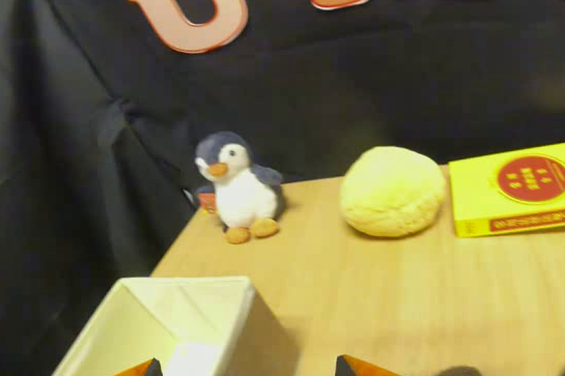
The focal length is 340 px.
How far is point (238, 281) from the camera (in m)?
0.320
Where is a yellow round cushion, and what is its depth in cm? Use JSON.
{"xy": [394, 193], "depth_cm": 45.5}
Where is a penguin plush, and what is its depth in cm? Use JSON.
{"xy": [242, 185], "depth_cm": 62.3}
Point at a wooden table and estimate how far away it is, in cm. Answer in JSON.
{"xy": [456, 306], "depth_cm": 35.8}
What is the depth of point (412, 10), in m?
0.453
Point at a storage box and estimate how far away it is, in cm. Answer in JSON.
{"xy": [181, 357], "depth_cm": 45.3}
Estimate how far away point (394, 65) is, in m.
0.557
